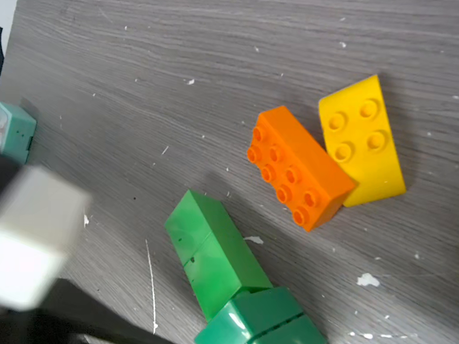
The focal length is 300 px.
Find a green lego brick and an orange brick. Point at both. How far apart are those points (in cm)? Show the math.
Green lego brick: at (252, 314), depth ≈ 14.5 cm
Orange brick: at (309, 180), depth ≈ 15.6 cm
Difference in the image plane ≈ 6.8 cm
Depth difference = 15.6 - 14.5 = 1.1 cm
Distance = √(difference in the image plane² + depth difference²) = √(6.8² + 1.1²) = 6.9 cm
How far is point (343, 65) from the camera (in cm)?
18.1
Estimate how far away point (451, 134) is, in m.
0.150
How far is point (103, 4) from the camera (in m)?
0.329
